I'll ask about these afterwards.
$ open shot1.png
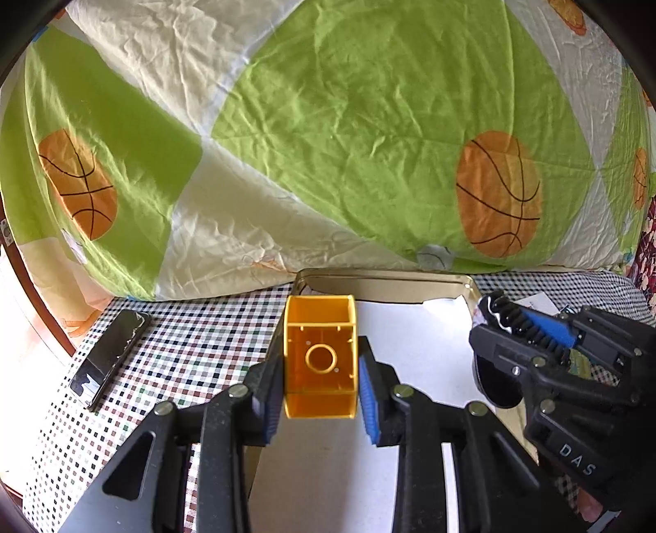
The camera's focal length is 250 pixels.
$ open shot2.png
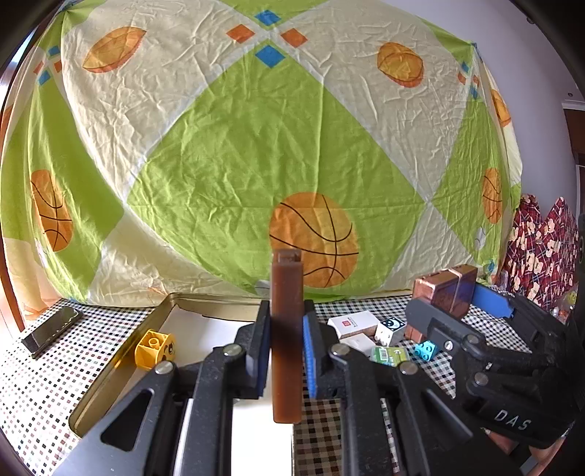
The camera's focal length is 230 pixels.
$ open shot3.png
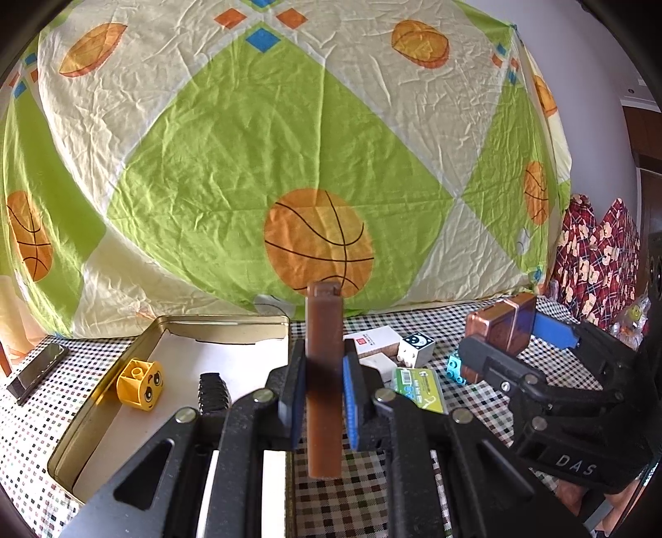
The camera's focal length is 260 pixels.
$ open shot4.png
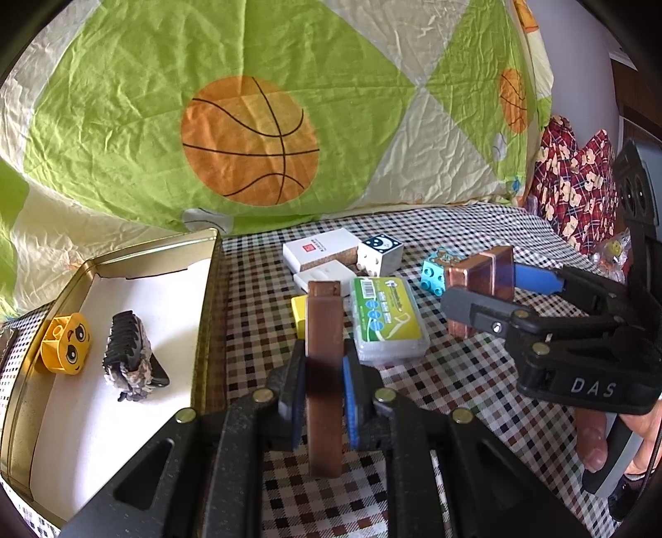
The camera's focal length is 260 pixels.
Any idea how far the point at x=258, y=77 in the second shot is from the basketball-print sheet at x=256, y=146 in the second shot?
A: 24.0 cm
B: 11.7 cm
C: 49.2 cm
B
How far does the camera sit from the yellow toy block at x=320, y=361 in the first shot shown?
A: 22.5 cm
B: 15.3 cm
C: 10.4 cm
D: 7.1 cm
C
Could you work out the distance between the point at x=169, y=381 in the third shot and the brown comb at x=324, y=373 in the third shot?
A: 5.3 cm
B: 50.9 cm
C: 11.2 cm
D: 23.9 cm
D
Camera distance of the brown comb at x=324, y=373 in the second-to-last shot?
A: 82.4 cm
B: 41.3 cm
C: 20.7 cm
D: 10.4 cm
D
